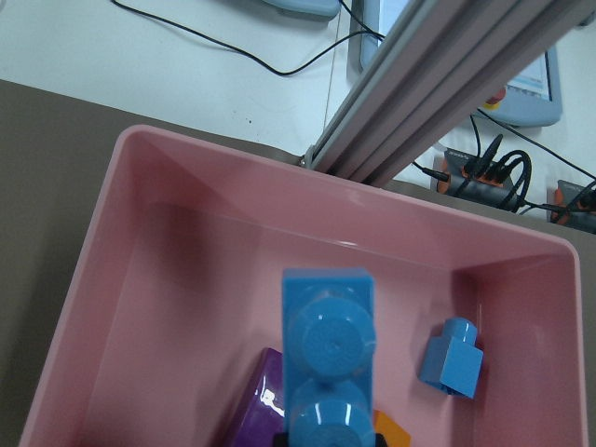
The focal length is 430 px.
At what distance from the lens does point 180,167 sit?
0.290 m

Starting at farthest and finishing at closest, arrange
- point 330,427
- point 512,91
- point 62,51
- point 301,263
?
point 512,91
point 62,51
point 301,263
point 330,427

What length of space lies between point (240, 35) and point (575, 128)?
0.511 m

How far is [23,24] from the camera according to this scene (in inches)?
18.62

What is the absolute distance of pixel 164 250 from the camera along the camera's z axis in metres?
0.336

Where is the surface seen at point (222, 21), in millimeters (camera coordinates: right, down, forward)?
(-95, -255, 541)

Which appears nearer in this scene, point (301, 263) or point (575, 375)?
point (575, 375)

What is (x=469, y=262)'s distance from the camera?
374 millimetres

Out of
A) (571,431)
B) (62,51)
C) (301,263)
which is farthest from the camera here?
(62,51)

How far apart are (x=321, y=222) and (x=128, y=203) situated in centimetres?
14.2

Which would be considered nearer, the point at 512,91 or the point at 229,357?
the point at 229,357

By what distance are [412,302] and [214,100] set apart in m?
0.318

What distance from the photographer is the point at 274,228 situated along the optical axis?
1.197 ft

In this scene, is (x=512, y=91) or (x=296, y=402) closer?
(x=296, y=402)

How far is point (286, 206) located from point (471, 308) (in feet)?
0.660

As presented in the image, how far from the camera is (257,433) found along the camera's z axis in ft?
0.955

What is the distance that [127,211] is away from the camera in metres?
0.289

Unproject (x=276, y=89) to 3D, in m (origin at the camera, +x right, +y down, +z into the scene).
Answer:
(-0.027, -0.168, 0.534)

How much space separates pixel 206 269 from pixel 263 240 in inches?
2.05

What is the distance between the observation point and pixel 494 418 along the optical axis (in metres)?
0.346

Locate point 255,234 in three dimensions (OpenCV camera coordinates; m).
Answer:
(-0.036, 0.007, 0.359)

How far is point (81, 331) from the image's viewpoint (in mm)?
243

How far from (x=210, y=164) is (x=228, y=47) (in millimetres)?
310
